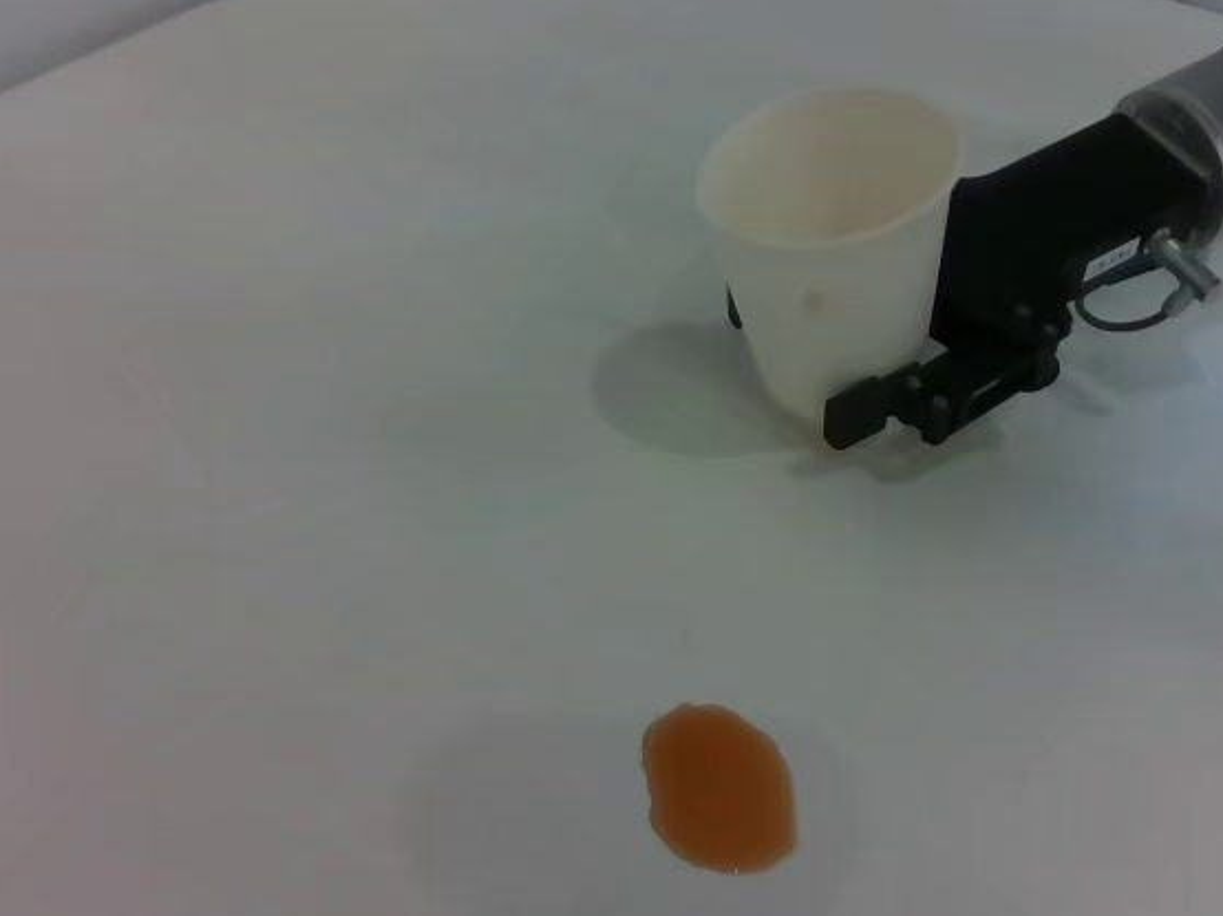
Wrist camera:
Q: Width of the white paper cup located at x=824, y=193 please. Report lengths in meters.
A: Around 0.064 m, I'd say.
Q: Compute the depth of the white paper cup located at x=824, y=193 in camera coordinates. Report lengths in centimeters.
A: It's about 39.8 cm away.
